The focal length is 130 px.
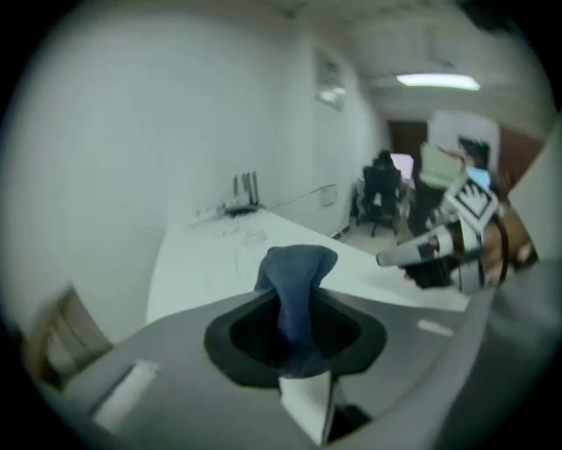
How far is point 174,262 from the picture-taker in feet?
1.28

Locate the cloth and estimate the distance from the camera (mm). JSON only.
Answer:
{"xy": [294, 281], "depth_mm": 97}

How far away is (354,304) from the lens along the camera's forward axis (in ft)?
0.23

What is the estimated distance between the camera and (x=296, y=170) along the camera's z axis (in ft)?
3.65

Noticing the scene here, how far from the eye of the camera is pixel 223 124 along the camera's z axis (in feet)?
2.33

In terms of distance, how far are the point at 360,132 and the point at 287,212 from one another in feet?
5.75

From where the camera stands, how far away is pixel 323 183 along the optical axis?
119.2 centimetres

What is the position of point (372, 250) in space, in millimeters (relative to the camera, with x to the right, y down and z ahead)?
(1027, 317, 1376)

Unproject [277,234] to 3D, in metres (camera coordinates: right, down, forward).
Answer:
(-0.029, 0.044, 0.515)

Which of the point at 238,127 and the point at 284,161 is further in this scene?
the point at 284,161

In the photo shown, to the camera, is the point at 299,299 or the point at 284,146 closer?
the point at 299,299

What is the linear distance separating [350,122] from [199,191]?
1.65m

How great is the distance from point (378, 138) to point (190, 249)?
338.2 centimetres

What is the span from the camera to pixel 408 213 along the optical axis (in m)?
1.44

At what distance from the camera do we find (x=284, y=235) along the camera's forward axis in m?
0.50

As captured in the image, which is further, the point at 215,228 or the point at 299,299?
the point at 215,228

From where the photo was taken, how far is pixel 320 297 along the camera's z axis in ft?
0.28

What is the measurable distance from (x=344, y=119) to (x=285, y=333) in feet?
5.52
